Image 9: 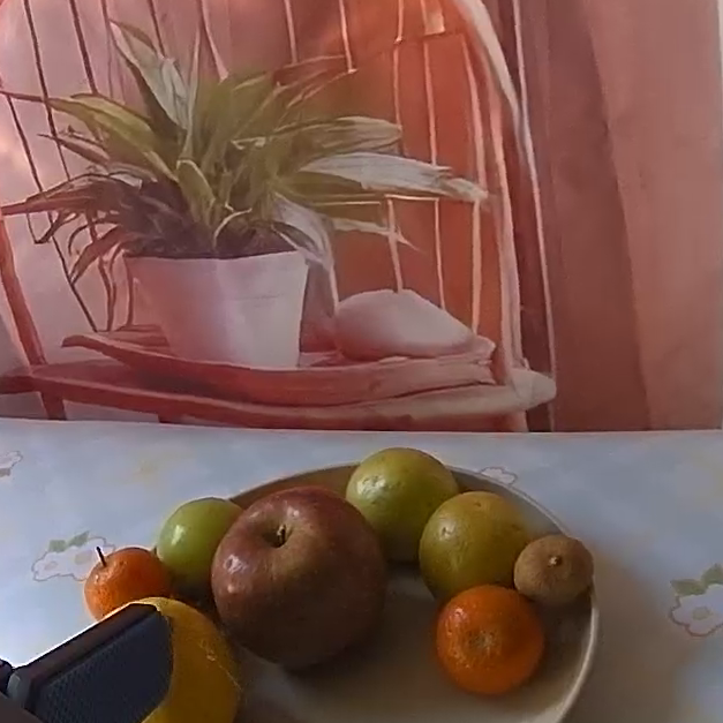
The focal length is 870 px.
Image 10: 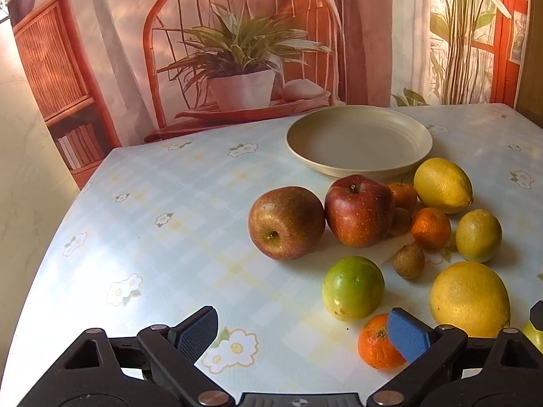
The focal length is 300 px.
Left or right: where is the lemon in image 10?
right
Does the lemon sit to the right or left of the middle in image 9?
left
